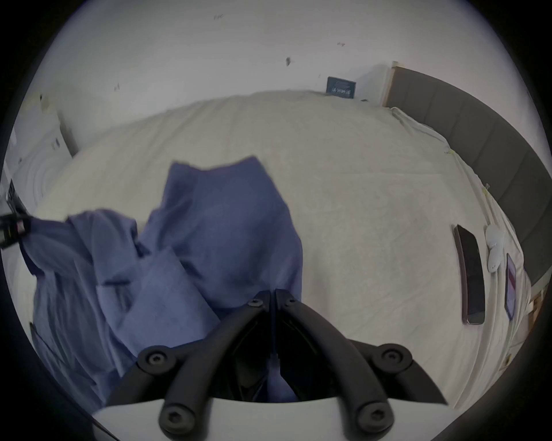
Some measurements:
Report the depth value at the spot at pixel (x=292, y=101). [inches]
18.5
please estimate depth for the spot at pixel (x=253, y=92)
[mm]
669
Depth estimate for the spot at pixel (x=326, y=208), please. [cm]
17.2
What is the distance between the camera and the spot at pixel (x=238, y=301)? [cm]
11.3
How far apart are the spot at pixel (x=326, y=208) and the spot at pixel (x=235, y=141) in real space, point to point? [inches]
7.7
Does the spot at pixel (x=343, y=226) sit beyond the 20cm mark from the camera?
nope
